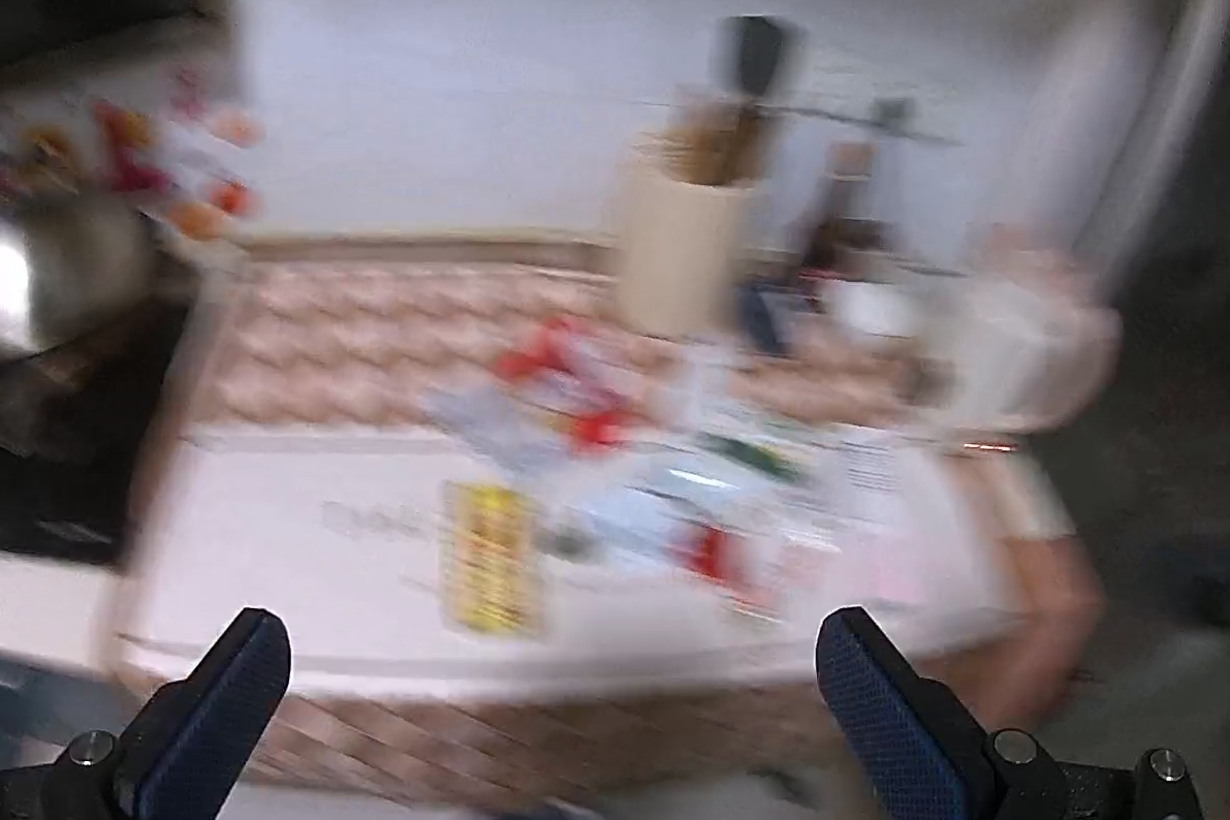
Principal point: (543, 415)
With the camera at the origin and axes x forward, y right, z up, what are the coordinates of the yellow packet in cm? 50.8, -4.4, -13.2
How is the red-and-white wrapper positioned relative to the camera? Give its x, y, z in cm, where the axes are x forward, y right, z up. 65.8, 2.4, 2.4
